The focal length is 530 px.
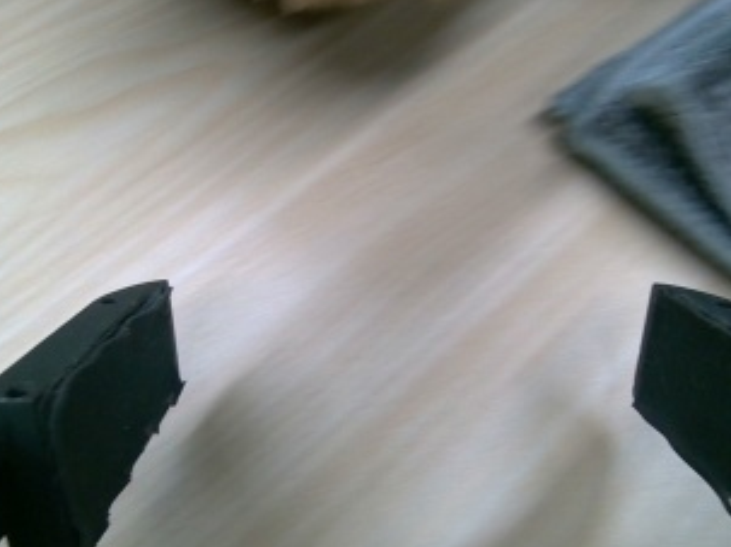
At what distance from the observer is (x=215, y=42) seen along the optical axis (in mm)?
159

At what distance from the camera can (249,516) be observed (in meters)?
0.100

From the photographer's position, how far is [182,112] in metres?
0.146

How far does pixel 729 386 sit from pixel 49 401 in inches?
3.47

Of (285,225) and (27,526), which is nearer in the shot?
(27,526)

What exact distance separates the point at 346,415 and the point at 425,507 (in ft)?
0.078

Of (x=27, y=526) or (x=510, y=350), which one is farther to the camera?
(x=510, y=350)

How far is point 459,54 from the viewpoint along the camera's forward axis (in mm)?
157

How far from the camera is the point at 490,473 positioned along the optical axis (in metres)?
0.104

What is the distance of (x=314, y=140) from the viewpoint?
142mm

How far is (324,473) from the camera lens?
104mm

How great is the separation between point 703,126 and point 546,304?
6.9 cm

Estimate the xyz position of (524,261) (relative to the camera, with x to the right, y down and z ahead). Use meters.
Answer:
(0.038, -0.003, 0.125)

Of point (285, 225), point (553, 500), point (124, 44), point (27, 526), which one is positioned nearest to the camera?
point (27, 526)

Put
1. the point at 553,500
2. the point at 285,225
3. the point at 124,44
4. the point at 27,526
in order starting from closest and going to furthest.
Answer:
the point at 27,526, the point at 553,500, the point at 285,225, the point at 124,44

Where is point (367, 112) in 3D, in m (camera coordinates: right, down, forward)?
(0.001, -0.045, 0.146)

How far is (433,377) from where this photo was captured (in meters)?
0.113

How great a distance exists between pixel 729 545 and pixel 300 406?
86mm

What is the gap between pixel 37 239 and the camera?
12.7 centimetres

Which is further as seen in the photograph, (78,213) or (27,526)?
(78,213)

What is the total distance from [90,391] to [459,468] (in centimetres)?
7.0

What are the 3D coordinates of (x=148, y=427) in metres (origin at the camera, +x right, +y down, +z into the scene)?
(-0.034, 0.024, 0.080)

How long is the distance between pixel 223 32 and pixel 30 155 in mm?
66
